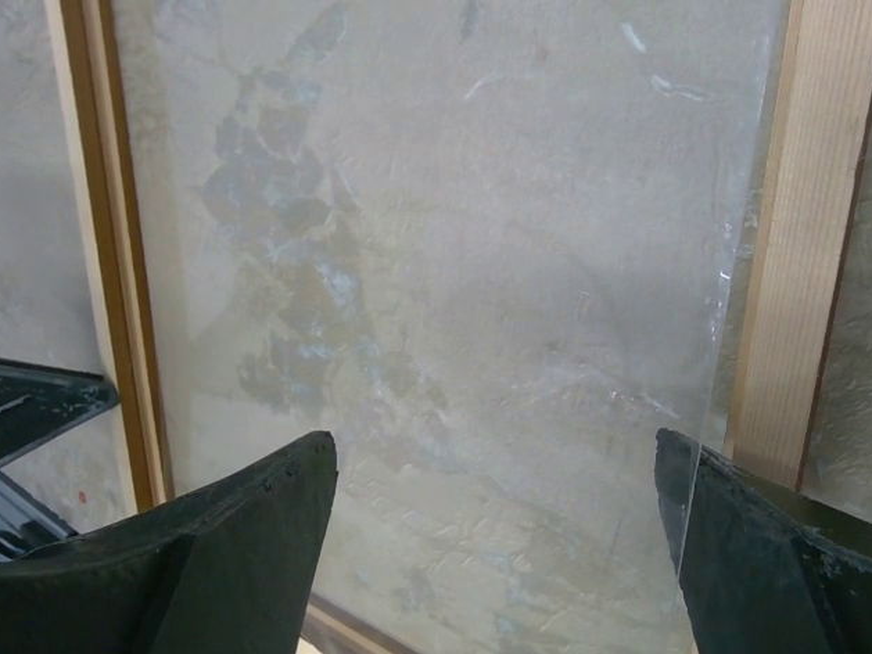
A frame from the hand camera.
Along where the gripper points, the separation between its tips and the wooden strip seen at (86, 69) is eight inches.
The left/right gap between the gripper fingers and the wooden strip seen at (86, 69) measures eight inches to the left.
